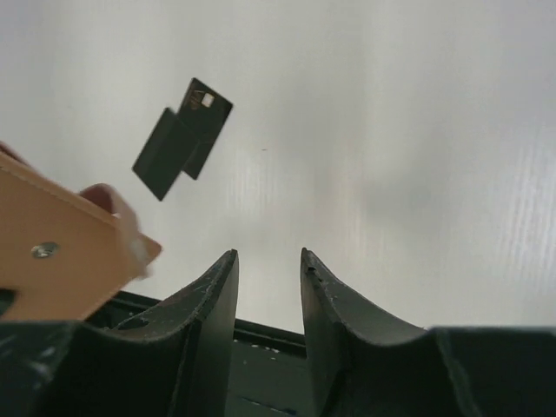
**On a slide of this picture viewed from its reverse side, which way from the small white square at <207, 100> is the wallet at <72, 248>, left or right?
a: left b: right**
b

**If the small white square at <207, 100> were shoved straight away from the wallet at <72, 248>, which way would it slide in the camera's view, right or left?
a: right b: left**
a

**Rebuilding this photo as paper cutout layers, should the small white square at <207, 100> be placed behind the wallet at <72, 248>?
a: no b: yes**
b

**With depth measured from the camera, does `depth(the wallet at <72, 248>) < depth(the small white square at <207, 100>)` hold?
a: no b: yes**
b

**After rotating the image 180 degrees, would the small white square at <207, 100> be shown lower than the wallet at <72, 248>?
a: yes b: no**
a

